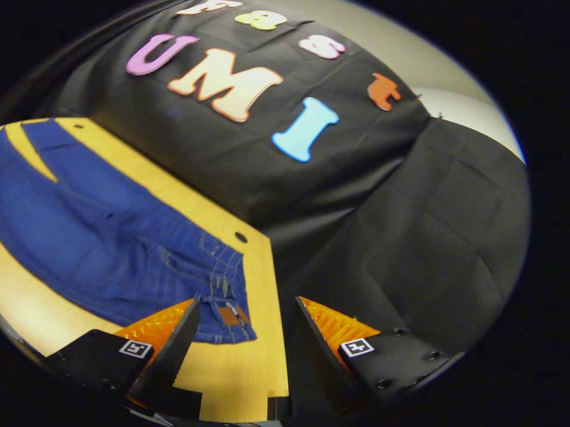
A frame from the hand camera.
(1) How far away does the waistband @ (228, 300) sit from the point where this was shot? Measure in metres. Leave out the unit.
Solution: 0.303
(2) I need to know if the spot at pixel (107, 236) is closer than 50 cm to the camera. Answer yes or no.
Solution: yes
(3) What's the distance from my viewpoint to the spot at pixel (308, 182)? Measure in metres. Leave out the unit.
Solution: 0.766
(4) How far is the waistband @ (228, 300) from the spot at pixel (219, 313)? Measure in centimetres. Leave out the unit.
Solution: 4.8
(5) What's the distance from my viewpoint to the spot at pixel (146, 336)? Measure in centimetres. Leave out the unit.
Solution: 5.7
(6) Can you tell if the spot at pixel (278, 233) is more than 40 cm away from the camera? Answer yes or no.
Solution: yes
